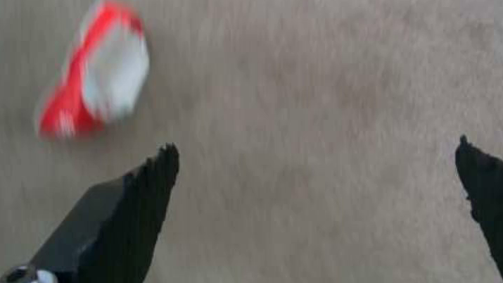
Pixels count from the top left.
Prompt: Grasp planning: width of the red-white packet in cm? Number only.
Response: 10.4

Prompt: How far does the red-white packet lie from the point of view of this shot in cm? Number only.
Response: 42.0

